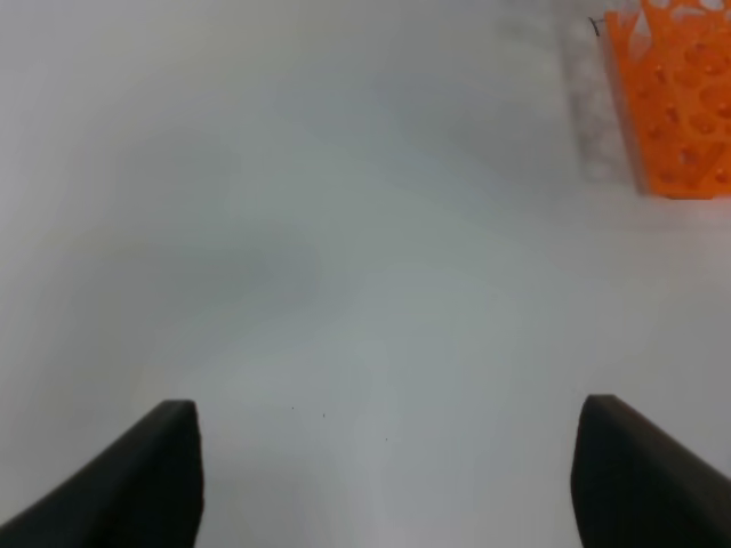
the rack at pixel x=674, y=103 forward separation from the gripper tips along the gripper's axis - 302 mm.
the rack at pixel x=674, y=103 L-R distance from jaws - Right 171 mm.
